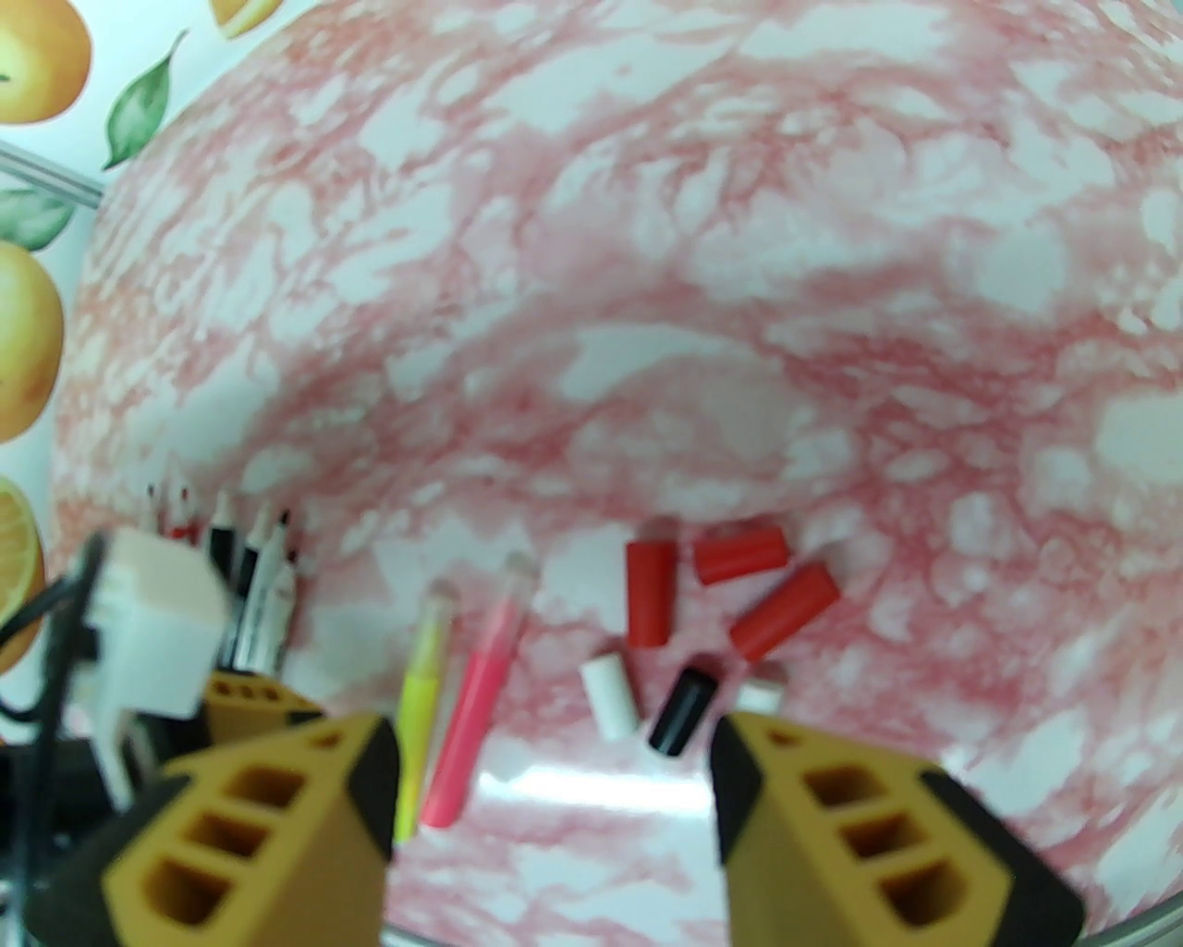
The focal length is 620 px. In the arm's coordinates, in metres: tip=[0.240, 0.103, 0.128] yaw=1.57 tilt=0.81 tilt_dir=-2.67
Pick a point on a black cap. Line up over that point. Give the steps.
Black cap: at (688, 702)
Spot straight below the gripper: (723, 656)
Gap right in the picture ≈ -0.010 m
Gap up in the picture ≈ -0.015 m
Picture right, in the arm's axes = (cos(yaw), sin(yaw)) = (cos(1.57), sin(1.57)) = (0.001, 1.000)
Picture up, in the arm's axes = (-sin(yaw), cos(yaw)) = (-1.000, 0.001)
Move = gap right × picture right + gap up × picture up = -0.010 × (0.001, 1.000) + (-0.015) × (-1.000, 0.001) = (0.015, -0.010) m
New position = tip + move = (0.240, 0.103) + (0.015, -0.010) = (0.255, 0.093) m
Distance to move = √(0.015² + (-0.010)²) = 0.018 m
Lined up already (within 0.02 m)? 0.018 < 0.02, so yes
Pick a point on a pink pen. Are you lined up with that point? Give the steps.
Pink pen: at (486, 672)
Spot straight below the gripper: (723, 656)
Gap right in the picture ≈ -0.091 m
Gap up in the picture ≈ -0.008 m
Picture right, in the arm's axes = (cos(yaw), sin(yaw)) = (cos(1.57), sin(1.57)) = (0.001, 1.000)
Picture up, in the arm's axes = (-sin(yaw), cos(yaw)) = (-1.000, 0.001)
Move = gap right × picture right + gap up × picture up = -0.091 × (0.001, 1.000) + (-0.008) × (-1.000, 0.001) = (0.008, -0.091) m
New position = tip + move = (0.240, 0.103) + (0.008, -0.091) = (0.248, 0.012) m
Distance to move = √(0.008² + (-0.091)²) = 0.091 m
Lined up (within 0.02 m)? 0.091 ≥ 0.02, so no
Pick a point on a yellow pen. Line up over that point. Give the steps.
Yellow pen: at (420, 685)
Spot straight below the gripper: (723, 656)
Gap right in the picture ≈ -0.126 m
Gap up in the picture ≈ -0.017 m
Picture right, in the arm's axes = (cos(yaw), sin(yaw)) = (cos(1.57), sin(1.57)) = (0.001, 1.000)
Picture up, in the arm's axes = (-sin(yaw), cos(yaw)) = (-1.000, 0.001)
Move = gap right × picture right + gap up × picture up = -0.126 × (0.001, 1.000) + (-0.017) × (-1.000, 0.001) = (0.017, -0.126) m
New position = tip + move = (0.240, 0.103) + (0.017, -0.126) = (0.257, -0.023) m
Distance to move = √(0.017² + (-0.126)²) = 0.127 m
Lined up already (within 0.02 m)? 0.127 ≥ 0.02, so no
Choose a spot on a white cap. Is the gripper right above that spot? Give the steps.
White cap: at (605, 682)
Spot straight below the gripper: (723, 656)
Gap right in the picture ≈ -0.040 m
Gap up in the picture ≈ -0.008 m
Picture right, in the arm's axes = (cos(yaw), sin(yaw)) = (cos(1.57), sin(1.57)) = (0.001, 1.000)
Picture up, in the arm's axes = (-sin(yaw), cos(yaw)) = (-1.000, 0.001)
Move = gap right × picture right + gap up × picture up = -0.040 × (0.001, 1.000) + (-0.008) × (-1.000, 0.001) = (0.008, -0.040) m
New position = tip + move = (0.240, 0.103) + (0.008, -0.040) = (0.248, 0.063) m
Distance to move = √(0.008² + (-0.040)²) = 0.041 m
Lined up (within 0.02 m)? 0.041 ≥ 0.02, so no
